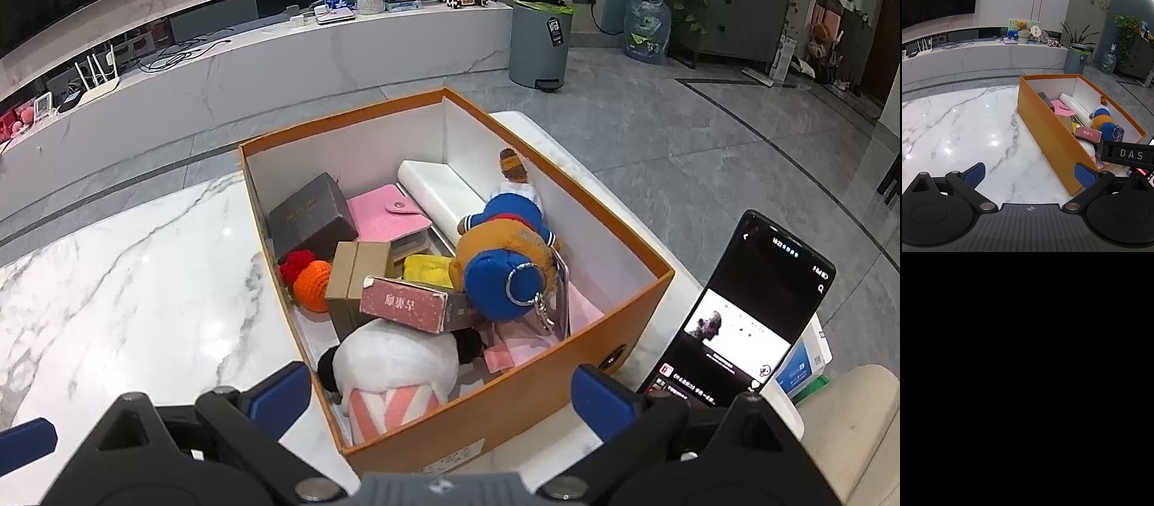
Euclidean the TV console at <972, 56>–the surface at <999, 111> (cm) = 128
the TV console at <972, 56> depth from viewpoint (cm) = 135
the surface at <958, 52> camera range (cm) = 126
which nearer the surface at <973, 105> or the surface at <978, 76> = surface at <973, 105>
